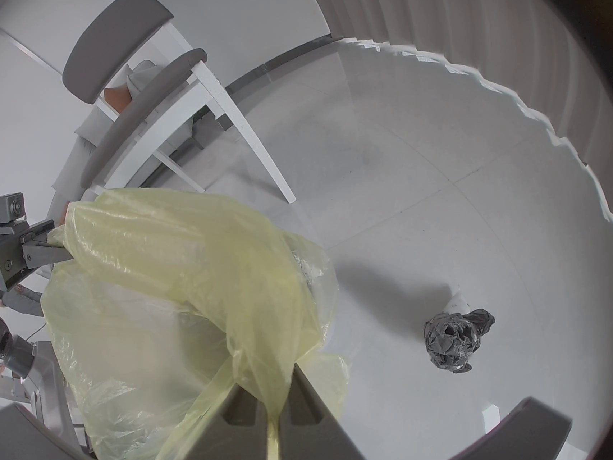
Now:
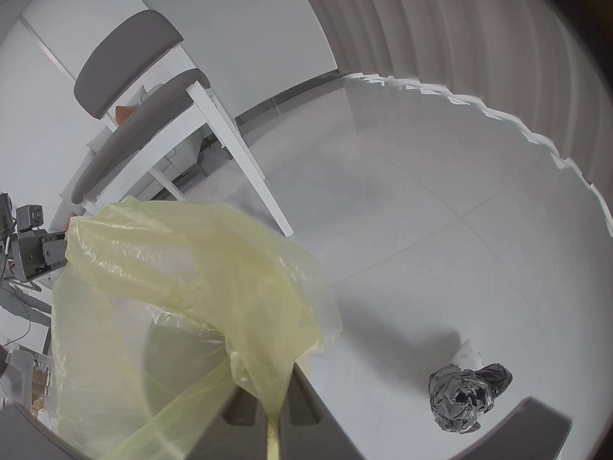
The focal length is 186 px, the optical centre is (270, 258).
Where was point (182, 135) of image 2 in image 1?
[188, 114]
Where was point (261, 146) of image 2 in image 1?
[256, 115]
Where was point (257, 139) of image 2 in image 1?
[251, 108]
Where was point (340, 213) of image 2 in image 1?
[339, 180]
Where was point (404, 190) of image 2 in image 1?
[399, 157]
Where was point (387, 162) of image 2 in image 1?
[383, 129]
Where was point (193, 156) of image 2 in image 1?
[188, 130]
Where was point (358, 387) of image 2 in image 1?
[362, 334]
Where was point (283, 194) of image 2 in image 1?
[283, 163]
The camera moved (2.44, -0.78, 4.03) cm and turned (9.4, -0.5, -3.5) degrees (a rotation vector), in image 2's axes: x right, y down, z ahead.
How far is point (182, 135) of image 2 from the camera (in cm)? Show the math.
In image 1: (188, 114)
Lens distortion: too large to triangulate
Estimated depth ≈ 28.0 cm
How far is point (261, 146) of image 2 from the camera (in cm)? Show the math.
In image 1: (256, 115)
Lens distortion: too large to triangulate
Estimated depth ≈ 98.9 cm
